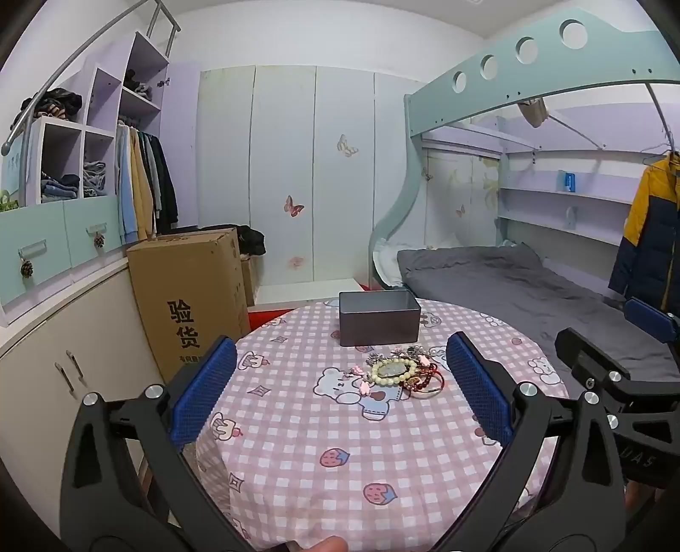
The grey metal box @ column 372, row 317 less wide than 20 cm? Yep.
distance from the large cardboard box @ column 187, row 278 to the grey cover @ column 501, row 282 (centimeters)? ~145.8 cm.
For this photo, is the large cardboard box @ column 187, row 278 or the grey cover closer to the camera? The large cardboard box.
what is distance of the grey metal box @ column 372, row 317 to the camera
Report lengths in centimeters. ~42.9 cm.
